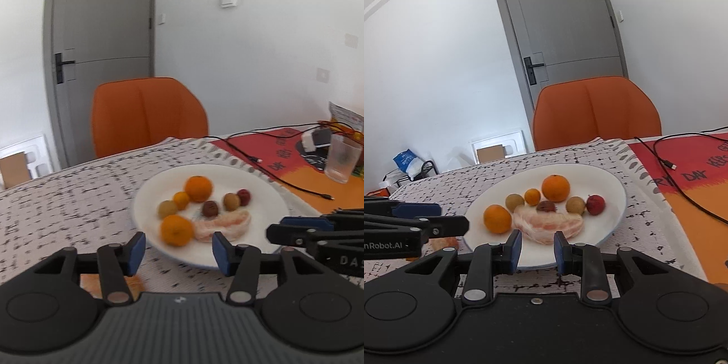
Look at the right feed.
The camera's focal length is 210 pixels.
Can you tell how far the dark red jujube at (x=546, y=207) is from the camera? Round it. Reply in plain English. The z-distance from the camera to the dark red jujube at (x=546, y=207) is 26cm.
How far is the orange-red mat at (x=707, y=196) from where the picture was taken? Round it. Reply in plain English. The orange-red mat at (x=707, y=196) sits 24cm from the camera.
Has the orange chair at (x=595, y=112) got more than 100cm of space between it and the camera? no
Estimate depth: the white plate at (x=612, y=182). Round it. Reply in plain English. The z-distance from the camera to the white plate at (x=612, y=182) is 26cm.
Guess how far the brighter red fruit at (x=595, y=205) is from the lens. Round it. Reply in plain English. In camera coordinates, the brighter red fruit at (x=595, y=205) has a depth of 25cm.
Could you tell me how far apart the dark red jujube at (x=546, y=207) and the small kumquat-like fruit at (x=532, y=196) really are? Round it. Reply in plain English. A straight line from the dark red jujube at (x=546, y=207) to the small kumquat-like fruit at (x=532, y=196) would be 4cm long.
Looking at this photo, what's the depth of the tabletop at (x=433, y=185)? Round it. Reply in plain English. The distance from the camera to the tabletop at (x=433, y=185) is 50cm.
